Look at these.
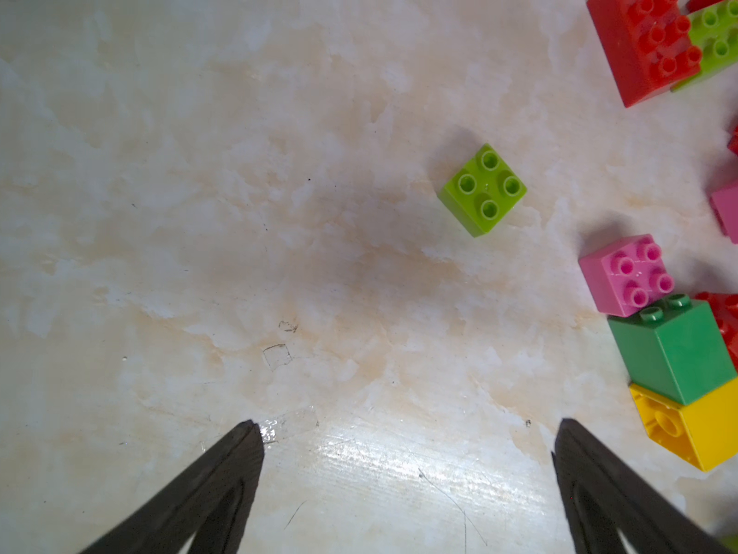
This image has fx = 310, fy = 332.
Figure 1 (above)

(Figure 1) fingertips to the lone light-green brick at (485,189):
40 millimetres right / 50 millimetres up / 91 millimetres forward
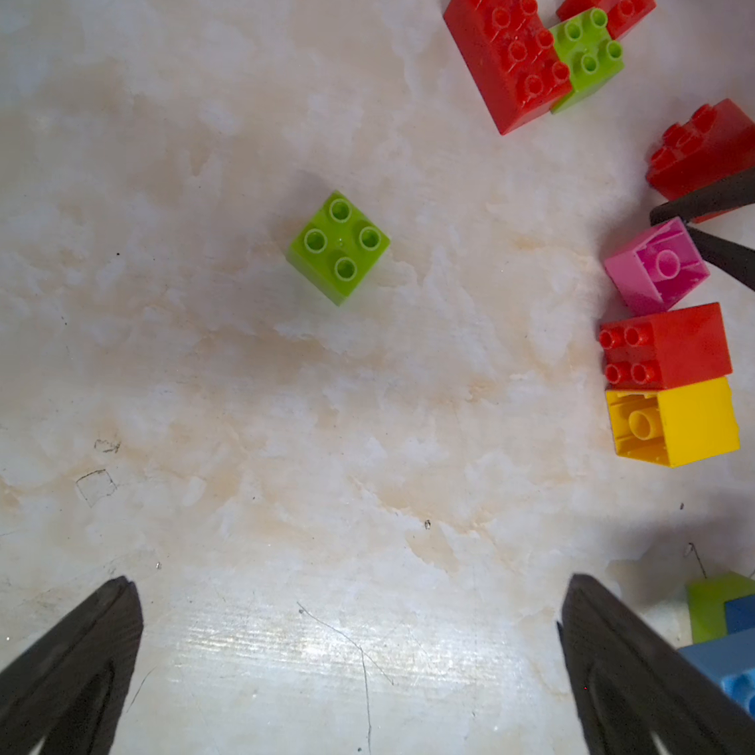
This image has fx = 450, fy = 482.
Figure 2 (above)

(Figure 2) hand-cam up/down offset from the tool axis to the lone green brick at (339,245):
42 millimetres up
